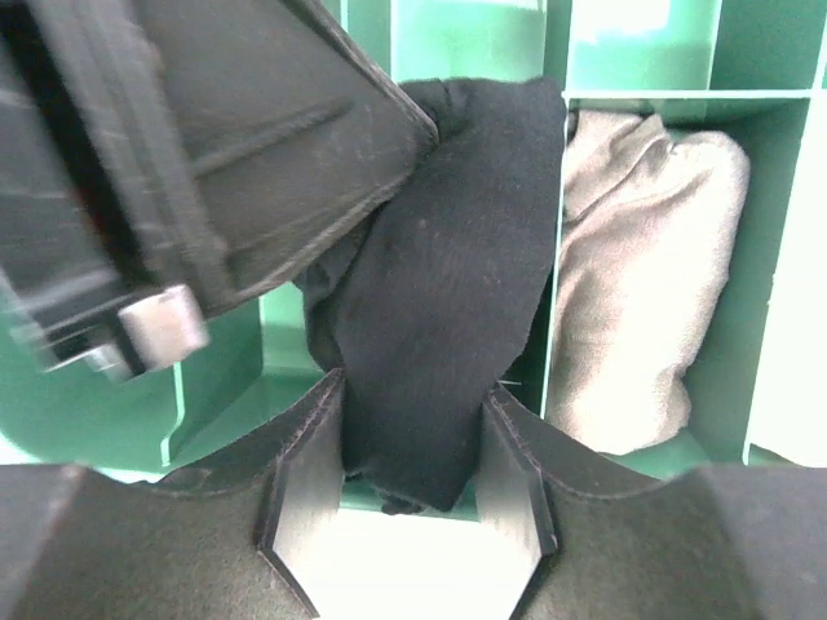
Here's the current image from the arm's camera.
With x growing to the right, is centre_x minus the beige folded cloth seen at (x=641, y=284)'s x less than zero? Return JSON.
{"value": "yes"}
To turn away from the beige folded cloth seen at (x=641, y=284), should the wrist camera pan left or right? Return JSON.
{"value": "left"}
